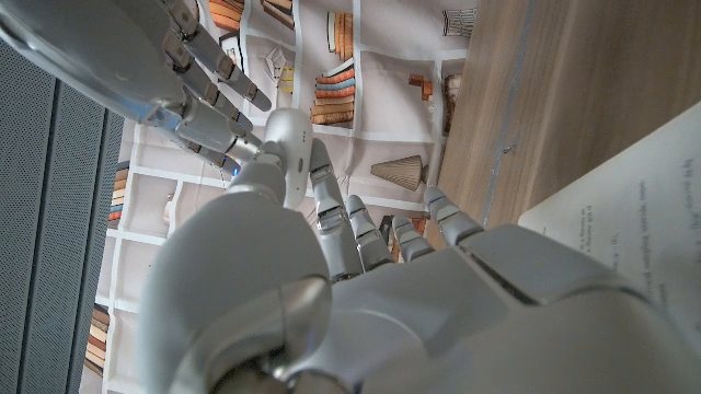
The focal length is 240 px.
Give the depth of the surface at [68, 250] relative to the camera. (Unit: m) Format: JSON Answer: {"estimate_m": 1.154}
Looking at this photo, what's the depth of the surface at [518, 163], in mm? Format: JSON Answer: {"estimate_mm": 264}
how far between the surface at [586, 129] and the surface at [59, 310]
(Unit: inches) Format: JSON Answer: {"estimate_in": 74.4}
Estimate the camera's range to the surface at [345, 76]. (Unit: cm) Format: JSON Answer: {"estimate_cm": 61.1}
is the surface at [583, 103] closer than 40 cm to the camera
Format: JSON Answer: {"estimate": true}
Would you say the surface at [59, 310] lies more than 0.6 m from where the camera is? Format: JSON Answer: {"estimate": true}
